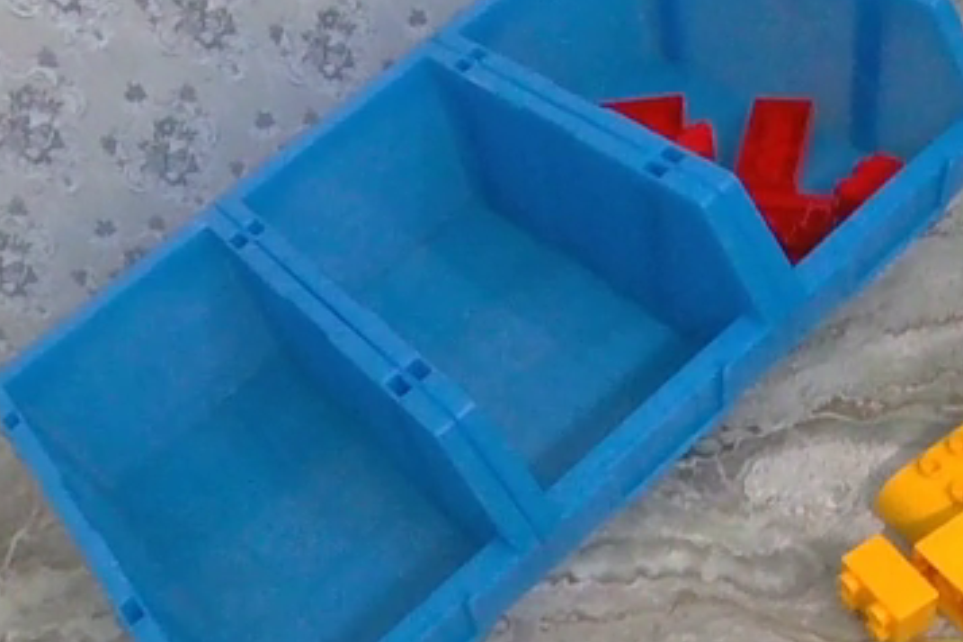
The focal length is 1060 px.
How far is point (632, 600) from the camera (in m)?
0.47
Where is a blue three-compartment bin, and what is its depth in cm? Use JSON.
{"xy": [333, 427], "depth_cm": 58.0}
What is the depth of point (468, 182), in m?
0.64
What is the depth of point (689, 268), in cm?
49.5
